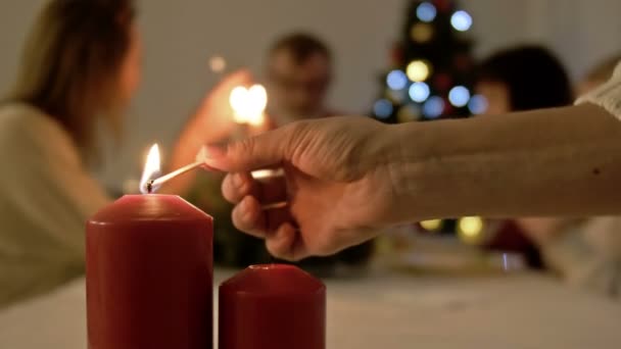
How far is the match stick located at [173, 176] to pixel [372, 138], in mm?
approx 123 mm
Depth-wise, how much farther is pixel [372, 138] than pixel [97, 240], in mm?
My estimate is 100 mm.
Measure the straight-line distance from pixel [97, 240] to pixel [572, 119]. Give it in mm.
Best guess: 284 mm.
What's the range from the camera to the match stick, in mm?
The depth is 549 mm.
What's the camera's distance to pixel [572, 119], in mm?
I'd estimate 585 mm.
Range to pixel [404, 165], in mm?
That's 594 mm.
